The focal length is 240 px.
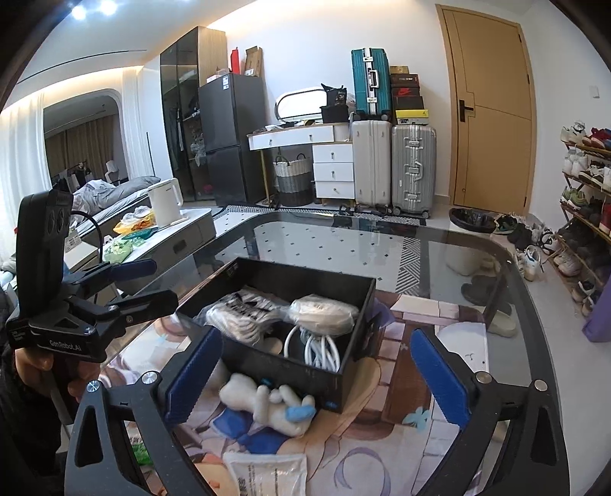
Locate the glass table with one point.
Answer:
(439,244)

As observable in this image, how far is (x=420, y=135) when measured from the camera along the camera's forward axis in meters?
1.40

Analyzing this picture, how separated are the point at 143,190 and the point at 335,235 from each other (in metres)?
1.95

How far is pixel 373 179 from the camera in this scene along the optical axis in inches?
68.65

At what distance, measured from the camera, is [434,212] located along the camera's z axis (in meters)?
1.84

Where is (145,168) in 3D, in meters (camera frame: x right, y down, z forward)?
(-2.551, -1.433, 2.577)

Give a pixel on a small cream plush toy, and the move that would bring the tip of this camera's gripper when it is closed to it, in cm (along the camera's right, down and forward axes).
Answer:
(267, 401), offset (-4.2, 7.8, 4.0)

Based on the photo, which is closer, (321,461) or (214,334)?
(214,334)

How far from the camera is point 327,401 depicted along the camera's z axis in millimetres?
173

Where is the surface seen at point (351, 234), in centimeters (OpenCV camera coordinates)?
(7.9, -6.9, 52.8)

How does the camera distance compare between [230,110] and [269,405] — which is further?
[230,110]

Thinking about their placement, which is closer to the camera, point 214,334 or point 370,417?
point 214,334

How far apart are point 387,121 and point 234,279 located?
175.4 cm

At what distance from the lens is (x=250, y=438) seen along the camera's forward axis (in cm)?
16.1

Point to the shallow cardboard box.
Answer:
[277, 328]

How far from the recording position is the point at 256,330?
210mm

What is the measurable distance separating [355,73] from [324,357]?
1.96 metres

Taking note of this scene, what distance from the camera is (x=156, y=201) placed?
932mm

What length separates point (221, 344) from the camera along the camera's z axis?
4.17 inches

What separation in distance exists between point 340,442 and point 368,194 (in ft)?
6.12
